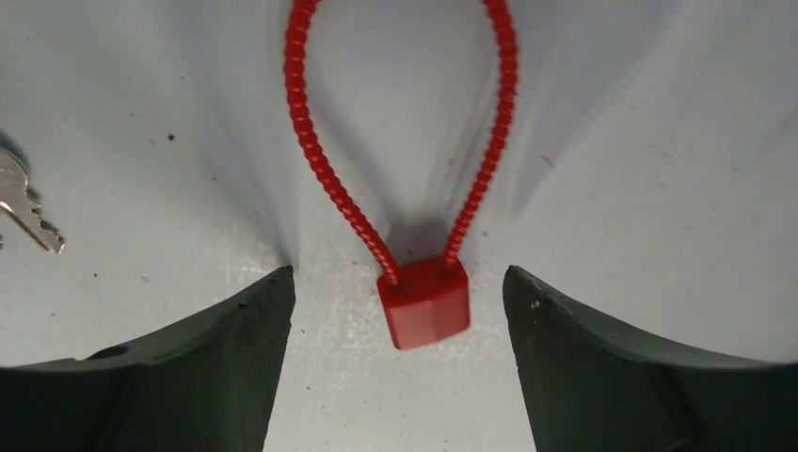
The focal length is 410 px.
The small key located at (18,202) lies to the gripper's left.
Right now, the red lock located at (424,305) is 0.5 in from the gripper tips.
